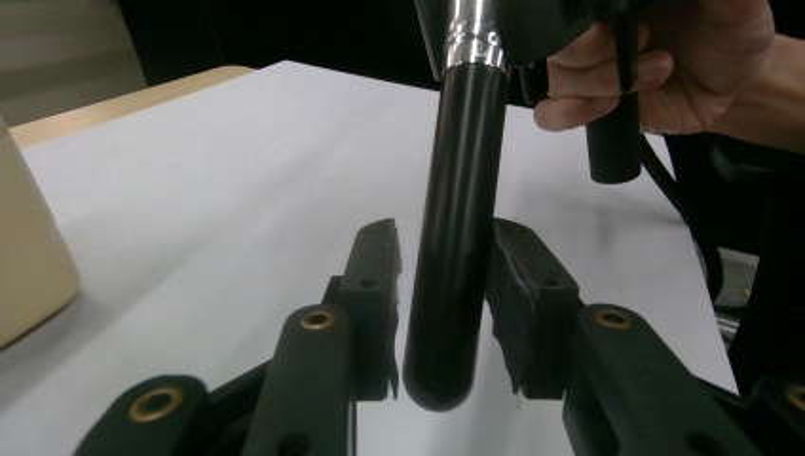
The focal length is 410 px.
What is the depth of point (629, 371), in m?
0.056
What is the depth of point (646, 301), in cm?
24.1
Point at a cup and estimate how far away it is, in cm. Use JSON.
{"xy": [37, 266], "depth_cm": 17.6}
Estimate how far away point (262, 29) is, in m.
1.199
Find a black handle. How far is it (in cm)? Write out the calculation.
Position in the image: (462, 185)
Edge pixels: (434, 409), (477, 64)
Span in the image = √((477 - 434)² + (409 - 64)²) = 348 px
Real span ≈ 8.1 cm
Depth = focal length × real span / span in the image = 410 × 8.1 / 348 = 9.5 cm
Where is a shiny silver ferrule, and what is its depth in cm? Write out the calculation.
Position in the image: (473, 46)
Edge pixels: (449, 36), (500, 36)
Span in the image = 500 - 449 = 51 px
Real span ≈ 1.2 cm
Depth = focal length × real span / span in the image = 410 × 1.2 / 51 = 9.6 cm
